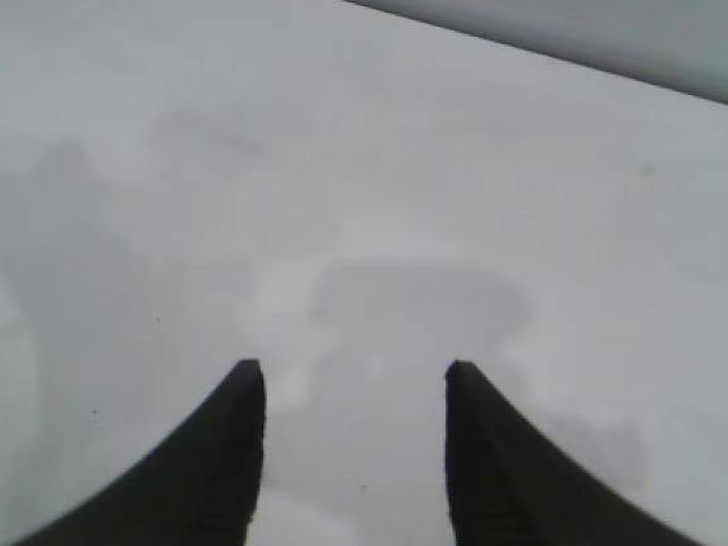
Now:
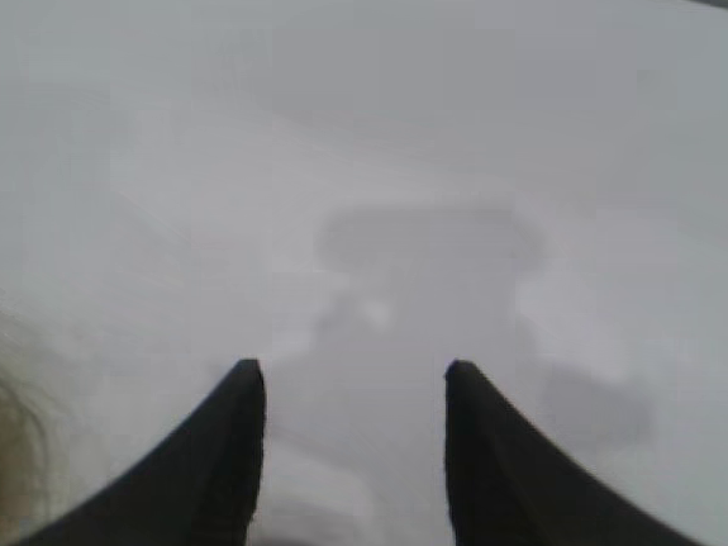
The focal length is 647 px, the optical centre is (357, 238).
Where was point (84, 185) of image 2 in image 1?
[103, 261]
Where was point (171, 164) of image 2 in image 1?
[190, 241]
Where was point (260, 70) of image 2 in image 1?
[278, 152]
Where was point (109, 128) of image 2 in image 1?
[130, 205]
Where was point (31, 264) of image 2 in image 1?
[46, 338]
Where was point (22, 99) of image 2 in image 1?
[46, 176]
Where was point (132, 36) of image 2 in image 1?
[156, 117]
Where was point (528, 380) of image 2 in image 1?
hidden
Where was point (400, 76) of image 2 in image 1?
[413, 161]
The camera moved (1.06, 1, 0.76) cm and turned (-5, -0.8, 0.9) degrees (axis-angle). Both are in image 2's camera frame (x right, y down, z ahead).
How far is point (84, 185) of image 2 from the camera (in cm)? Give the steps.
In image 1: (103, 261)
Lens distortion: small
With the camera's turn undone = (103, 261) rotated by (5, 0.8, -0.9) degrees = (113, 208)
Disparity in x = 113 - 84 = 29 px
Pixels from centre = 113 - 357 = -244 px
Depth = (focal length * move right - pixels from centre * move ahead) / disparity = (647 * 1.06 - (-244) * 0.76) / 29 = (685.82 - (-185.44)) / 29 = 871.26 / 29 = 30.0 cm
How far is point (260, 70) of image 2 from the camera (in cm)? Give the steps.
In image 1: (278, 152)
Lens distortion: small
With the camera's turn undone = (278, 152) rotated by (5, 0.8, -0.9) degrees = (284, 95)
Disparity in y = 95 - 70 = 25 px
Pixels from centre = 95 - 238 = -143 px
Depth = (focal length * move down - pixels from centre * move ahead) / disparity = (647 * 1 - (-143) * 0.76) / 25 = (647 - (-108.68)) / 25 = 755.68 / 25 = 30.2 cm
